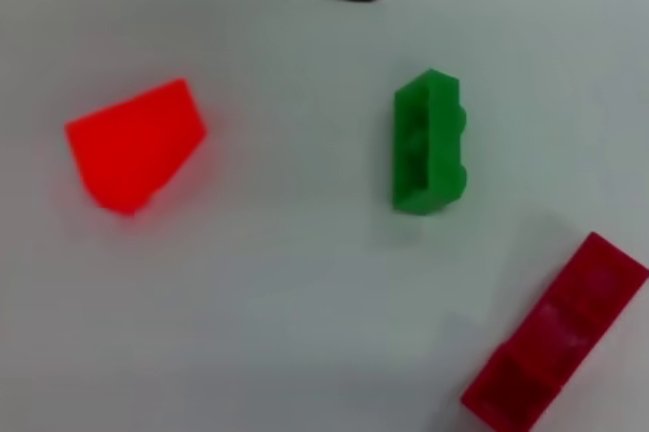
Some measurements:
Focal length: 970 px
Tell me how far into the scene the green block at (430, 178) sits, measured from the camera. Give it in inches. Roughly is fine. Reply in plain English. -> In this image, the depth of the green block at (430, 178) is roughly 9 inches.
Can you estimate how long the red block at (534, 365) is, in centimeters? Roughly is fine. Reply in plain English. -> A ruler laid along the red block at (534, 365) would read about 5 centimeters.
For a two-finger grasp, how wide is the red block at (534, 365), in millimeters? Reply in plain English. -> Measured across, the red block at (534, 365) comes to 14 millimeters.
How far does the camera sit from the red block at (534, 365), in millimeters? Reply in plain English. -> The red block at (534, 365) has a depth from the camera of 208 millimeters.
